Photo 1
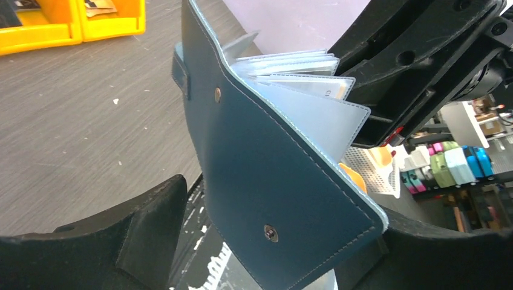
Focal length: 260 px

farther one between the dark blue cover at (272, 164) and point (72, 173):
Point (72, 173)
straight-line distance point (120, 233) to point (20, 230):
12.6 in
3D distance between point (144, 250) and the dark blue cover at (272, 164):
2.2 in
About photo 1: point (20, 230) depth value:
11.5 in
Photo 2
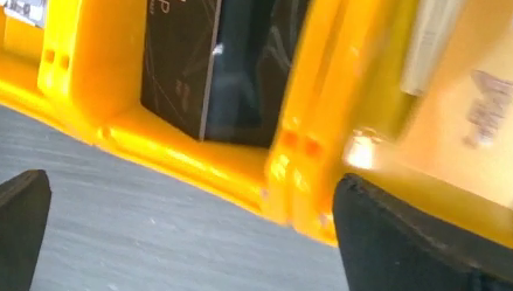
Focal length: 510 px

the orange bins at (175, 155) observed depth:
10.0 in
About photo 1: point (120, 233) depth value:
3.0 in
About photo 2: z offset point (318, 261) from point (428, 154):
2.0 in
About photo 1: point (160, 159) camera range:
17.6 in
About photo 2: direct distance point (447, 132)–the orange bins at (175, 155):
5.0 in
